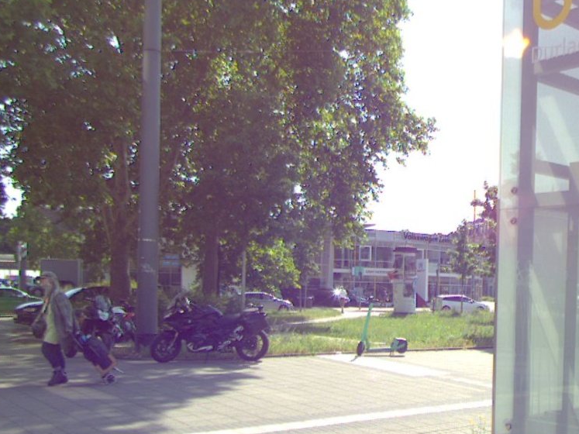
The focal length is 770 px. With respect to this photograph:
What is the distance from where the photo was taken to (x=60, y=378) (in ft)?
36.2

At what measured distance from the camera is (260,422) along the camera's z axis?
8391 millimetres

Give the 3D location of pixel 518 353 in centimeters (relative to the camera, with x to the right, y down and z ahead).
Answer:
(190, 108, 615)

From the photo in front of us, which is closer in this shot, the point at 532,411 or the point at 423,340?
the point at 532,411

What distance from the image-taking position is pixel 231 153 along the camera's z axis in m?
17.4

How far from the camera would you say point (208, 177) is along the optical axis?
1685 cm

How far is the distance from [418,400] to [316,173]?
89.2ft

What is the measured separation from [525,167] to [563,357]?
154 cm

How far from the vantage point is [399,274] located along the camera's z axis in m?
46.3

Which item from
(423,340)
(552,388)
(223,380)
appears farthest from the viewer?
(423,340)

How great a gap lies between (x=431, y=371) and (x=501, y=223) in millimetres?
6872

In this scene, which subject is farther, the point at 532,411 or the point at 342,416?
the point at 342,416

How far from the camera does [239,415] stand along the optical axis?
8.72 meters

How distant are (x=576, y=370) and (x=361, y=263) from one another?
2751 inches

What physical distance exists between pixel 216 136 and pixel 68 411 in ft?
31.4

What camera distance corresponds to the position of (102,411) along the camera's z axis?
347 inches

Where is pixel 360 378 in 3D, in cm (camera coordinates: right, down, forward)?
(109, 240, 1172)

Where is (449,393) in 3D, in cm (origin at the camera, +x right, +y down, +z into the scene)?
(227, 239, 1053)

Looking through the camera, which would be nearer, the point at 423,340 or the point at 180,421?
the point at 180,421

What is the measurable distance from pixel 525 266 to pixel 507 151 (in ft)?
3.13

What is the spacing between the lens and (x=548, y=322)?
5950 millimetres

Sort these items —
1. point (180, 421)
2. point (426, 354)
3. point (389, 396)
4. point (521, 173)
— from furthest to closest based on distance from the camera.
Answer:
point (426, 354)
point (389, 396)
point (180, 421)
point (521, 173)

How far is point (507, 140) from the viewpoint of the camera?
6435 millimetres
